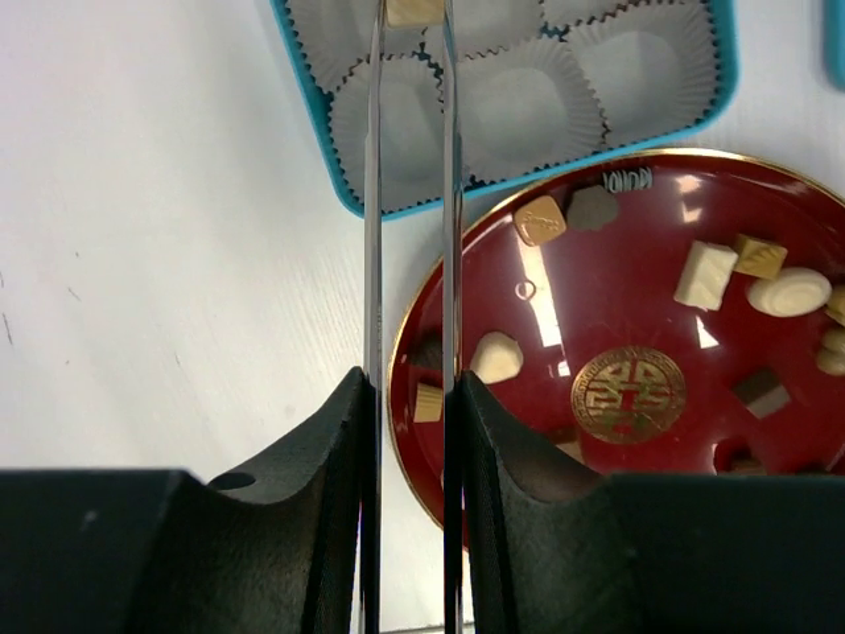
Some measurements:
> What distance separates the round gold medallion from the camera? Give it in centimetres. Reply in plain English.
32.7 cm.
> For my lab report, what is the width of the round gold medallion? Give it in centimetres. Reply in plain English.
I'd put it at 7.0 cm.
